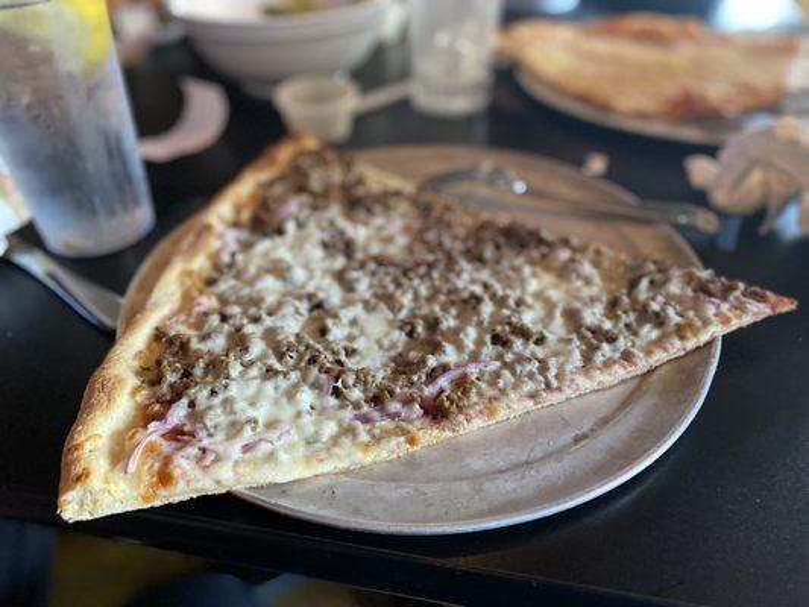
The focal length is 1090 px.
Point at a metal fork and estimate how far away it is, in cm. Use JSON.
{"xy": [579, 207], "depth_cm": 62.9}
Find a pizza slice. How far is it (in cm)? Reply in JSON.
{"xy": [363, 333], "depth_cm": 52.6}
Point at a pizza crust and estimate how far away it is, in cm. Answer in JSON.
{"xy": [119, 364], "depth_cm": 49.7}
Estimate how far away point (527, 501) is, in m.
0.46
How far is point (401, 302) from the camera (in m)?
0.54
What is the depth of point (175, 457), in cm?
45.8
